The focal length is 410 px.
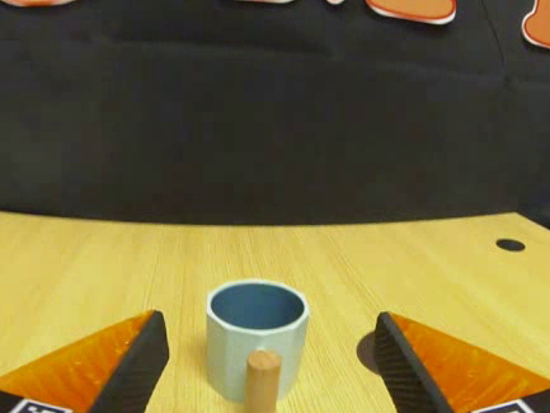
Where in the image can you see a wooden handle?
(262, 386)

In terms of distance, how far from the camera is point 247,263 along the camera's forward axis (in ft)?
1.866

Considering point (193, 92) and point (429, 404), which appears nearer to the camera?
point (429, 404)

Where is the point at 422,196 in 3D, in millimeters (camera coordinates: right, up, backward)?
(276, 14, -728)

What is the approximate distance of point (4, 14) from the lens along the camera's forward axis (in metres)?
0.484

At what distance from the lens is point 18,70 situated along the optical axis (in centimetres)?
53.5

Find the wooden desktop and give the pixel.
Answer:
(48, 285)

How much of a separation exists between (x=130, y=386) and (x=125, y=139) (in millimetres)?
573

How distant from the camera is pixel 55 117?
584mm

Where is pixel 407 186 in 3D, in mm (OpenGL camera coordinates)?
(240, 36, -712)

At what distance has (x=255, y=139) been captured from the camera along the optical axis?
2.095ft

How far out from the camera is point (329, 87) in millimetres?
605

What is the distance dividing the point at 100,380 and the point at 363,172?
2.074 feet

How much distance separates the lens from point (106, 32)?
523 mm

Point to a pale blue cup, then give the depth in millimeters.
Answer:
[258,336], 278 millimeters

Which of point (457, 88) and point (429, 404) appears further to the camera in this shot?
point (457, 88)

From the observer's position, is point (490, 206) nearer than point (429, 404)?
No

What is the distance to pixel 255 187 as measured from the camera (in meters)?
0.683

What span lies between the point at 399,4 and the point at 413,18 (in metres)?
0.034

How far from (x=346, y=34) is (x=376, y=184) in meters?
0.299
